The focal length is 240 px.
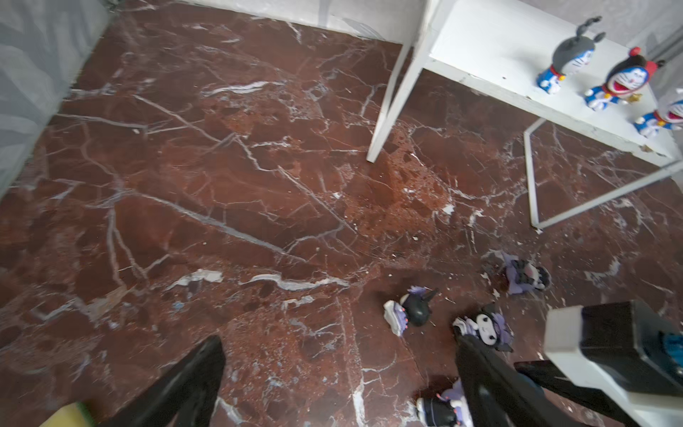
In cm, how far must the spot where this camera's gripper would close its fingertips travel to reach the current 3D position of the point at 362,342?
19.8

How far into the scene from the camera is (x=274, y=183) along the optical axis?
0.330m

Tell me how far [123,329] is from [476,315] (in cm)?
39.5

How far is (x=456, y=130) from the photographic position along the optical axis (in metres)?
0.442

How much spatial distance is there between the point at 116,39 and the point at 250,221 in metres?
0.365

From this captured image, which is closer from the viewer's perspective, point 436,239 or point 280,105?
point 436,239

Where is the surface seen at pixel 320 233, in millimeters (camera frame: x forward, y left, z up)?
(313, 26, -26)

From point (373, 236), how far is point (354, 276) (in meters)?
0.057

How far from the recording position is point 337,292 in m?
0.287

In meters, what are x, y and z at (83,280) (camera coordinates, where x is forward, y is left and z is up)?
(0.245, 0.263, -0.065)

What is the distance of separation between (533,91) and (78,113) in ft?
1.786

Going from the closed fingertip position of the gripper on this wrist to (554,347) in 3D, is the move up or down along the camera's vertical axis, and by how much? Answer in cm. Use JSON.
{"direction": "down", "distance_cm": 2.4}

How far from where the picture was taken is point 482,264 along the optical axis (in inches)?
13.37

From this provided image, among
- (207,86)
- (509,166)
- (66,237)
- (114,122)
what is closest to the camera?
(66,237)

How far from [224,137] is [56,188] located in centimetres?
19.0

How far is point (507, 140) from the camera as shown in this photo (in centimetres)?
45.9

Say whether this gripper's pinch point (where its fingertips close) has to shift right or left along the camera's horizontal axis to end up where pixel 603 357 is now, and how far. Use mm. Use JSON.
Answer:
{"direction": "right", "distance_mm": 135}

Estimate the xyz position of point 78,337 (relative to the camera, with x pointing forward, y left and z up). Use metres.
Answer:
(0.227, 0.248, -0.111)

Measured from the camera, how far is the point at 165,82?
14.28 inches

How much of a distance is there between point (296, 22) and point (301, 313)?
508 mm

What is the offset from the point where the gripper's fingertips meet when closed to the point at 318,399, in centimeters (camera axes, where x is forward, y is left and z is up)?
(14.8, 2.1, -12.6)

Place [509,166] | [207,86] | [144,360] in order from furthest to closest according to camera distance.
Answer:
[509,166], [207,86], [144,360]

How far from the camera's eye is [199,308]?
0.254 meters

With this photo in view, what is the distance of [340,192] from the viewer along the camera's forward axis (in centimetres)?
34.4

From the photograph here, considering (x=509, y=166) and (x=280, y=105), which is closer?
(x=280, y=105)

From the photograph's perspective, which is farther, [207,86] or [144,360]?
[207,86]

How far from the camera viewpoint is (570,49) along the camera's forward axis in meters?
0.214
